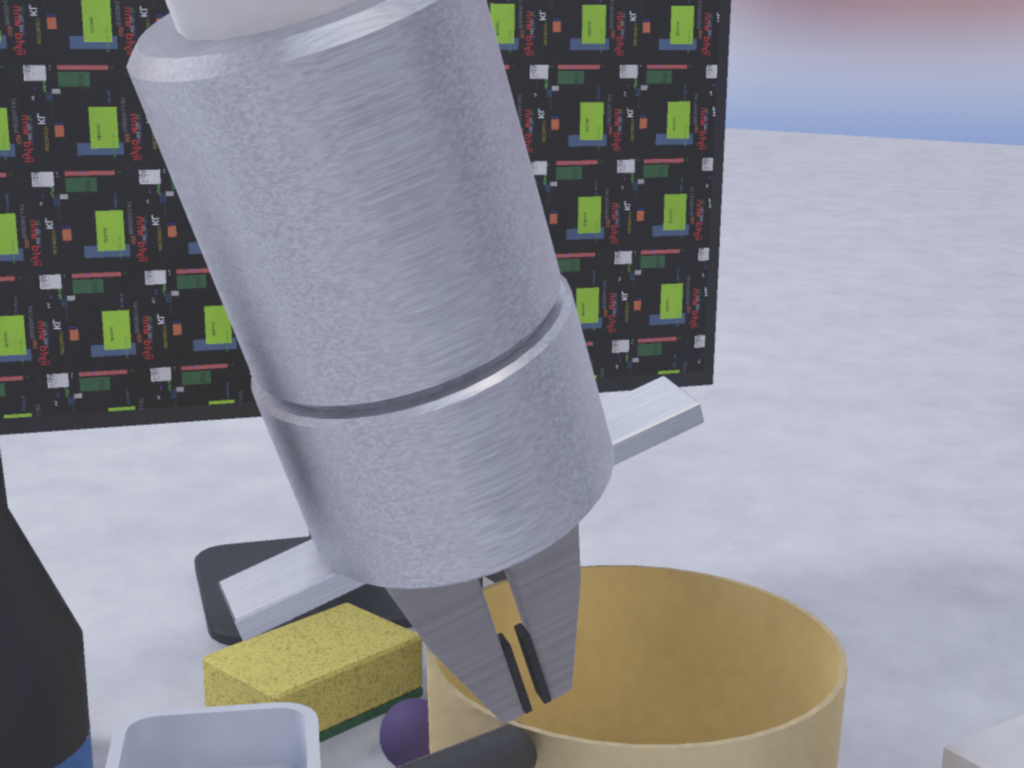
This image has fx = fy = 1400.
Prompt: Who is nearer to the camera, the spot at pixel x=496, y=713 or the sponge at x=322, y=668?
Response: spot at pixel x=496, y=713

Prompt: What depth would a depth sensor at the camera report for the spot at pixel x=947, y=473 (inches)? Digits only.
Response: 51.1

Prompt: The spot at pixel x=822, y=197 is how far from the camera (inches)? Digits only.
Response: 129.7

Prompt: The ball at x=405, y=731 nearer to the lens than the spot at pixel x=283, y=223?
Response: no

